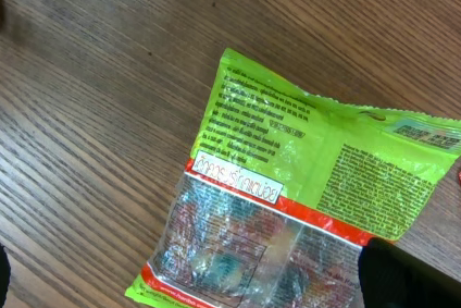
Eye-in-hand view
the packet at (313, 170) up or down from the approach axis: down
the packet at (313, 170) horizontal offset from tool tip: right: 0.068 m
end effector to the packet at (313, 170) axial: 0.089 m
